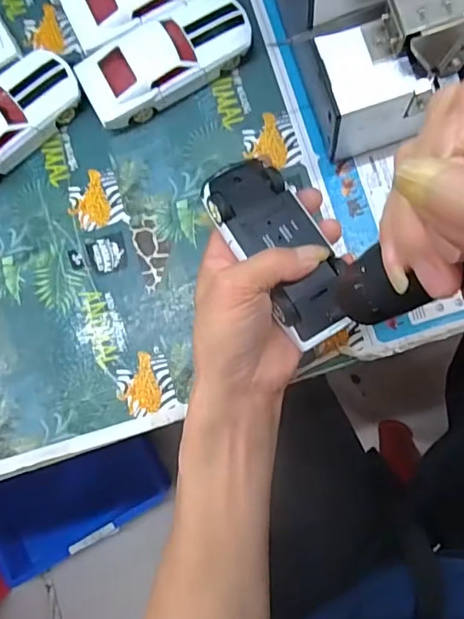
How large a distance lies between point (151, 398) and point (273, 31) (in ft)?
0.96

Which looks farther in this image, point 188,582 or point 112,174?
point 112,174

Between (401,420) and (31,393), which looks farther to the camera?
(401,420)

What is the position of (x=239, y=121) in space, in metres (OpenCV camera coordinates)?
(0.006, -0.144, 0.383)

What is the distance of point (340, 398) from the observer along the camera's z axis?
3.568 feet

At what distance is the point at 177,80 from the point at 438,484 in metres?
0.46

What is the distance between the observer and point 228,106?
38.5 cm

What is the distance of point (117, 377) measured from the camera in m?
0.38

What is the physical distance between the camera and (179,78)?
36.6 centimetres

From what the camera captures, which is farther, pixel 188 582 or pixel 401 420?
pixel 401 420

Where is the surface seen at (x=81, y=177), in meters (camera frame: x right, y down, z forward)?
(-0.116, -0.102, 0.396)

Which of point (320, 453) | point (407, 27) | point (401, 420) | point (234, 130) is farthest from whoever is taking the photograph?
point (401, 420)

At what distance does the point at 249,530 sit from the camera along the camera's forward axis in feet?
1.06

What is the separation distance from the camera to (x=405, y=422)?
1063mm

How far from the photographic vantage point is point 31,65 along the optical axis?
1.255ft

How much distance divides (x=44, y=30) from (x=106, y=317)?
238 mm

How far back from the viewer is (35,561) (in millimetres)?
1127

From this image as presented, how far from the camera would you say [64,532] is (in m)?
1.14

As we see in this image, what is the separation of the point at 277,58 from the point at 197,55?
6.3 centimetres

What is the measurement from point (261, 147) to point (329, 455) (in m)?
0.36

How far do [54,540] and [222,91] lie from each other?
1.08 meters

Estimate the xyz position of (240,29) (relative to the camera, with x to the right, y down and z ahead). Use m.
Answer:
(0.006, -0.206, 0.367)

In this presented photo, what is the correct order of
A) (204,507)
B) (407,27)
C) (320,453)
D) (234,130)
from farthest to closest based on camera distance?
(320,453) → (234,130) → (204,507) → (407,27)
